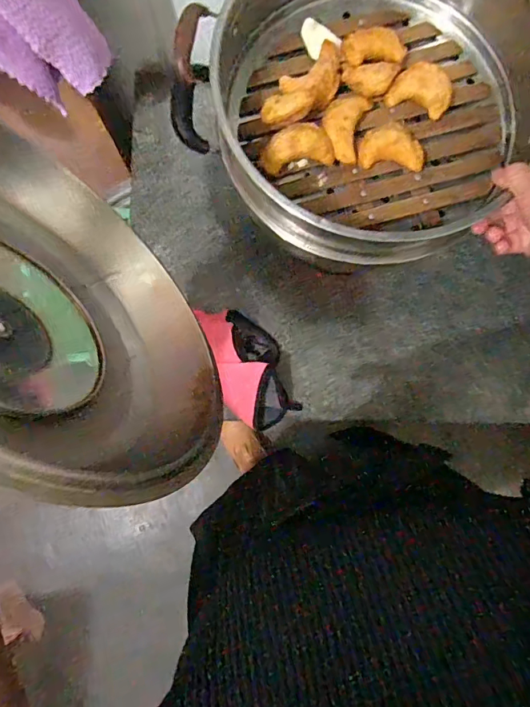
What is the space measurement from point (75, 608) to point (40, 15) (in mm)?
1401

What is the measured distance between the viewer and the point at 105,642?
126.8 cm

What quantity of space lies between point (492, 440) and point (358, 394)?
199mm

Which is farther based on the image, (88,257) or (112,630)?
(112,630)

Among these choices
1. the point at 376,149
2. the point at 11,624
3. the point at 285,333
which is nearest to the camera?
the point at 376,149

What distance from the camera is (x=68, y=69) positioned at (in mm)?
530

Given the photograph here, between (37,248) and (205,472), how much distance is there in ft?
3.329

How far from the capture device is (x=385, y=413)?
0.699m

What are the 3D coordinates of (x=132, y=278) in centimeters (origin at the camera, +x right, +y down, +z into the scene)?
(-12.7, -7.2, 43.0)

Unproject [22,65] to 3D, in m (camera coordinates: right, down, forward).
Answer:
(-0.273, -0.323, 0.502)

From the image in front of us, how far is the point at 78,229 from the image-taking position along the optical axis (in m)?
0.411

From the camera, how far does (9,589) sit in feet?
4.052

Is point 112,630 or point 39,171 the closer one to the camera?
point 39,171

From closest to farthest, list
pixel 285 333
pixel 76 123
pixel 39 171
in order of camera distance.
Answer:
1. pixel 39 171
2. pixel 285 333
3. pixel 76 123

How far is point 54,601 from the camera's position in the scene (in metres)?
1.281

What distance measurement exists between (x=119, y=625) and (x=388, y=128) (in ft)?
4.668

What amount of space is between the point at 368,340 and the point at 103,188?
582 mm

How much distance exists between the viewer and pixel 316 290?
0.687m

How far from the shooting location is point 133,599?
1318 millimetres

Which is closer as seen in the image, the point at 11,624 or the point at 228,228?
the point at 228,228

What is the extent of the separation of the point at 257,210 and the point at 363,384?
338 millimetres

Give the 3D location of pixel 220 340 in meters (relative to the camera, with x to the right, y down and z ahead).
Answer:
(-0.062, -0.019, 0.628)

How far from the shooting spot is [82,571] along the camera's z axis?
132.1 cm
